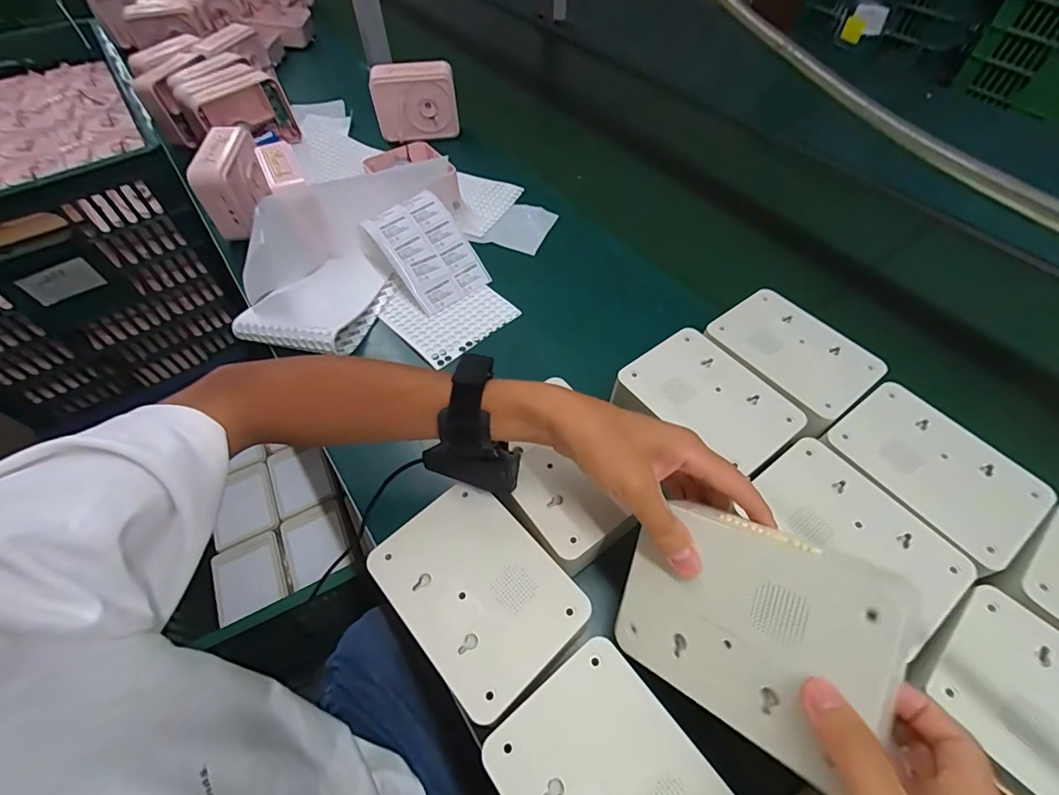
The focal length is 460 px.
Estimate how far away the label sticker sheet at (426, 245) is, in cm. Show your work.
Edge pixels: (395, 205), (458, 301)
Actual size ≈ 13.7 cm
Apparent size = √((458 - 395)² + (301 - 205)²) = 115 px
Distance = focal length × actual size / apparent size = 460 × 13.7 / 115 = 54.8 cm
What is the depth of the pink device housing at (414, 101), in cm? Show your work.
Edge pixels: (371, 100), (456, 100)
Actual size ≈ 13.6 cm
Apparent size = 456 - 371 = 85 px
Distance = focal length × actual size / apparent size = 460 × 13.6 / 85 = 73.6 cm
